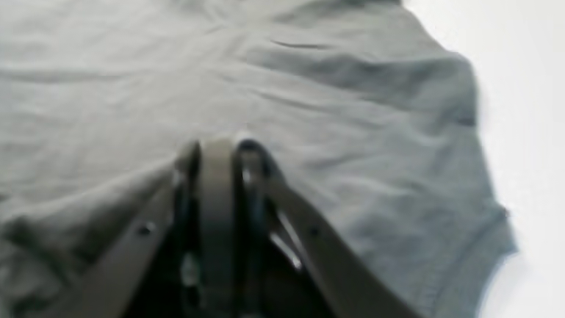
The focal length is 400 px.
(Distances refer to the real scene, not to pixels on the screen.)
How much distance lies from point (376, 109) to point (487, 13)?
0.147m

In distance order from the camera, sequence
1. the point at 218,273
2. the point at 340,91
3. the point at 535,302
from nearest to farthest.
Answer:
the point at 218,273 < the point at 535,302 < the point at 340,91

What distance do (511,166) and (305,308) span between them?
0.776 feet

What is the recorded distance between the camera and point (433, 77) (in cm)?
29.7

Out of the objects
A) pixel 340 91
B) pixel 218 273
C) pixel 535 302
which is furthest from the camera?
pixel 340 91

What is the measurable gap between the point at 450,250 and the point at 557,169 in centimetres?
9.6

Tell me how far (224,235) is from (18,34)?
0.318 meters

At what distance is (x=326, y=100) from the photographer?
29.1 centimetres

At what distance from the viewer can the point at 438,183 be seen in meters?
0.253

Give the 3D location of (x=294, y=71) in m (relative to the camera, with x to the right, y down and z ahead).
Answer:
(0.007, -0.062, 0.303)

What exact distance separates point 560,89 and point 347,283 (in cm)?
30.8

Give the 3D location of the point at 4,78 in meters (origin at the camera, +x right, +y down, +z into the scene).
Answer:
(-0.205, -0.060, 0.278)

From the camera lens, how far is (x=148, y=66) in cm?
29.9

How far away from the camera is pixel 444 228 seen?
0.235 metres

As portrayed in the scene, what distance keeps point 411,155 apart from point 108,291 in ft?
0.754

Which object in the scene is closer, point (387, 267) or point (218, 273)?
point (218, 273)

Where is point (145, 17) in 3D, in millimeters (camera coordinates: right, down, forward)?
(-114, -117, 334)

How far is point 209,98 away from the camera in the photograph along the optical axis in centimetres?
28.4

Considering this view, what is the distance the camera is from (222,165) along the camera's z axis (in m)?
0.099

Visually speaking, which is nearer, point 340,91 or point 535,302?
point 535,302

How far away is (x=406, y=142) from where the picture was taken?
27.1cm

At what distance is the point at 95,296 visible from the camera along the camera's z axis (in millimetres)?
61

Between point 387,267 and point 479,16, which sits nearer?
point 387,267
